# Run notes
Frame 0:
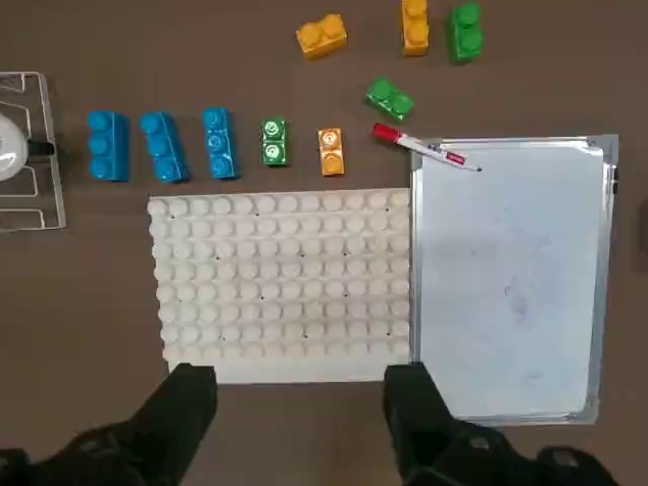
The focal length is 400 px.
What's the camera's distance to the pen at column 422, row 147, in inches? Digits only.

21.1

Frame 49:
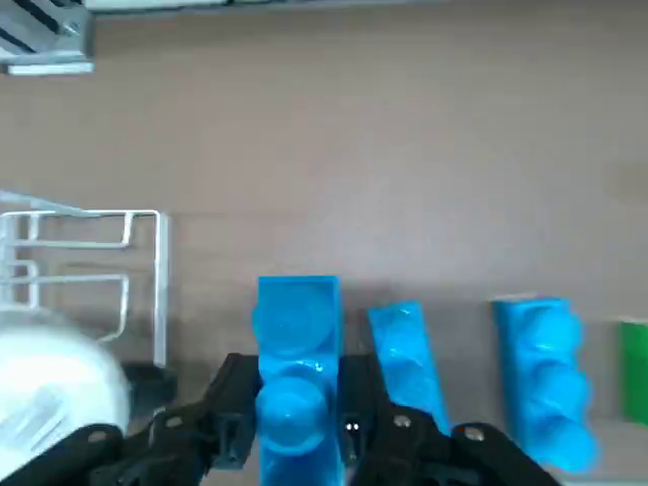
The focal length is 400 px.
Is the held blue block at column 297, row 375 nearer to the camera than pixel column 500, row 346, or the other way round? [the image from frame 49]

held blue block at column 297, row 375

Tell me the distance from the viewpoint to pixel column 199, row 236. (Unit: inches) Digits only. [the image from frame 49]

12.0

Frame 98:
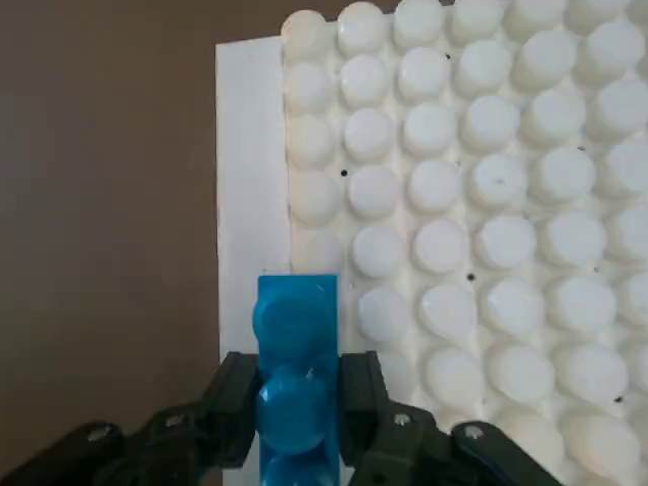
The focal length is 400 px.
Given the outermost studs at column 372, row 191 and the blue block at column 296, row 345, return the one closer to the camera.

blue block

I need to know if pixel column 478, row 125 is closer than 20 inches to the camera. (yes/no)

Yes.

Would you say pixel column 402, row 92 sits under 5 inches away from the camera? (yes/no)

No.

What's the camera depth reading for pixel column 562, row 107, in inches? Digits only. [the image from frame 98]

7.7

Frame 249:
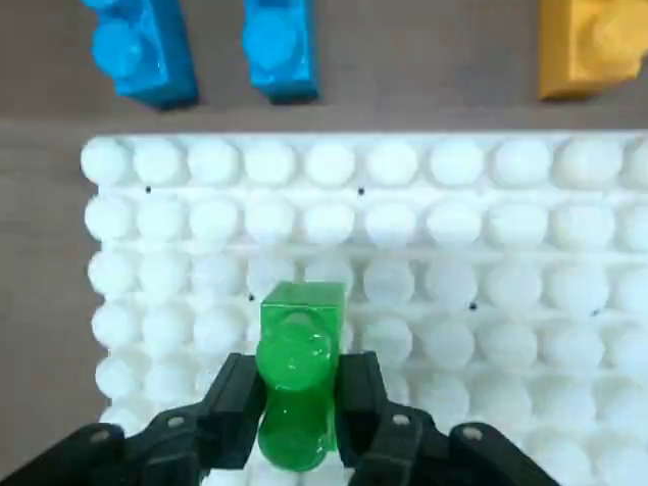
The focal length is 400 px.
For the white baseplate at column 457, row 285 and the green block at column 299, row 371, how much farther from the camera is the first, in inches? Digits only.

3.2

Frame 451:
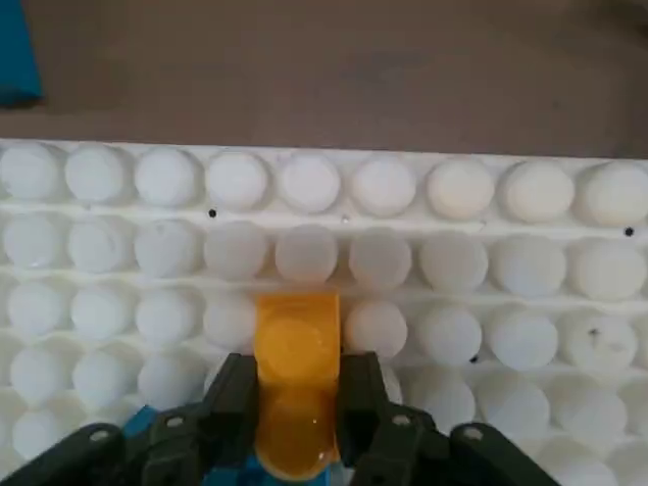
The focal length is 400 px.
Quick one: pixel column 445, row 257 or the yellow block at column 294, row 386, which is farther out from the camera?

pixel column 445, row 257

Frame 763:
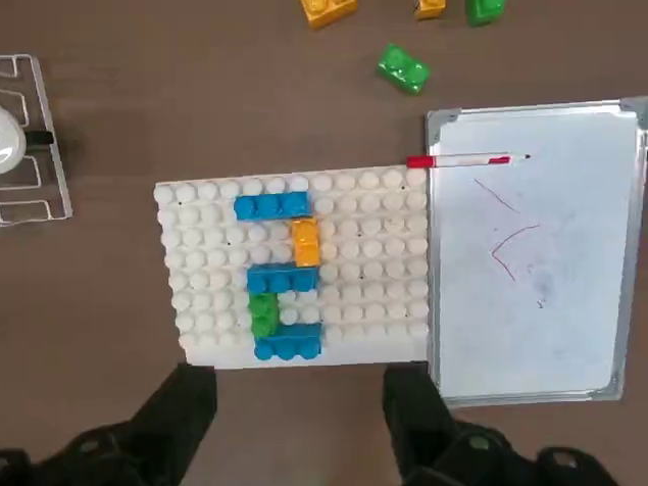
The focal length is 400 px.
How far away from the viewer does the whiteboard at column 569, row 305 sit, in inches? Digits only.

22.4

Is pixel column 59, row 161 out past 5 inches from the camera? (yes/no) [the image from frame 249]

Yes.

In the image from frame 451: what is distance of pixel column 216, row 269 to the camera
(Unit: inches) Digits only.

6.9

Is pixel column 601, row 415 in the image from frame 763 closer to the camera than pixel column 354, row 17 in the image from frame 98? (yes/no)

No.

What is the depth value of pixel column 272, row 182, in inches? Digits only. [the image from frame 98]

9.2

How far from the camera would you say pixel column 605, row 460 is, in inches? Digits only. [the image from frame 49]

10.3

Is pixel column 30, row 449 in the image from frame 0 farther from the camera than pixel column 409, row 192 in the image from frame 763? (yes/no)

Yes.

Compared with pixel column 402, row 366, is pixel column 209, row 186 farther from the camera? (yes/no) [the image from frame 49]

Yes.

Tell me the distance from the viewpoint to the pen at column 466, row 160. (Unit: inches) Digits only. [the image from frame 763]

20.8

